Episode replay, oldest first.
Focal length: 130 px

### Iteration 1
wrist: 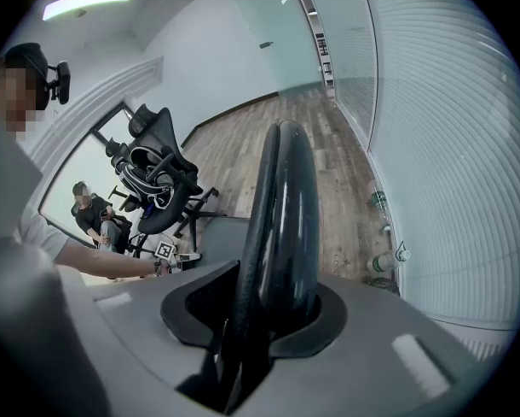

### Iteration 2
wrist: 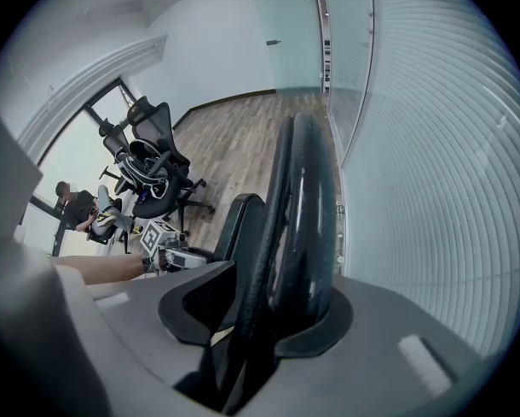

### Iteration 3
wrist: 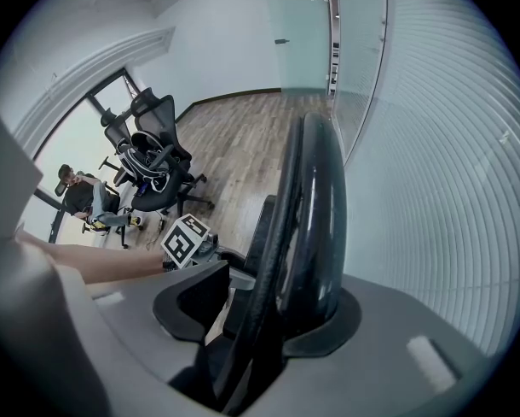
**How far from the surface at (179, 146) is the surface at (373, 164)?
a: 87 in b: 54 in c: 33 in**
b

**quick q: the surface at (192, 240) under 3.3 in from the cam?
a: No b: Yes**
a

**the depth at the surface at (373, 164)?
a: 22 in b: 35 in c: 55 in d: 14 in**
a

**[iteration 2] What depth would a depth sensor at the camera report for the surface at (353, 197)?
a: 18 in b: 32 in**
b

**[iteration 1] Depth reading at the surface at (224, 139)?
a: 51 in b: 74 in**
b

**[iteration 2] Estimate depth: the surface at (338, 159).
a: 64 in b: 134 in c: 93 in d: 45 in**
d

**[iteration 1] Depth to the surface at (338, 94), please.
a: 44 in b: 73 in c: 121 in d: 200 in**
a

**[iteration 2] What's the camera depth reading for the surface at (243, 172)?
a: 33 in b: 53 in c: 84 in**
b

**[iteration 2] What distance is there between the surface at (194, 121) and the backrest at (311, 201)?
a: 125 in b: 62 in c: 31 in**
a

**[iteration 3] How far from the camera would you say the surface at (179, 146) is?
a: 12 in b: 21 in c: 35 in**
c

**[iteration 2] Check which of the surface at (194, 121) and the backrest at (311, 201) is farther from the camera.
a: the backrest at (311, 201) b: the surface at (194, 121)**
b

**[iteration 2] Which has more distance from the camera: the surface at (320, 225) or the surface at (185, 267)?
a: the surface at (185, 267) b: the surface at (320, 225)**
a

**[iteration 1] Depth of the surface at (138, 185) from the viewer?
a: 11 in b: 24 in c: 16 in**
b

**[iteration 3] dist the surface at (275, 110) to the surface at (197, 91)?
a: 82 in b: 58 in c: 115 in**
a

